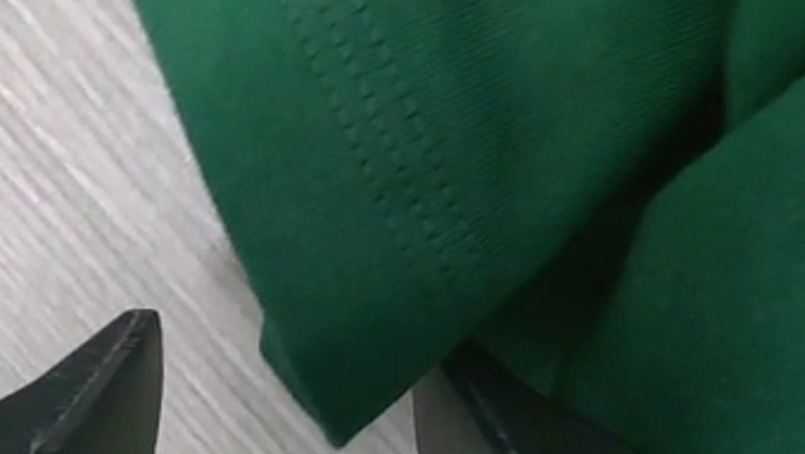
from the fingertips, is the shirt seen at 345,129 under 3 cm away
No.
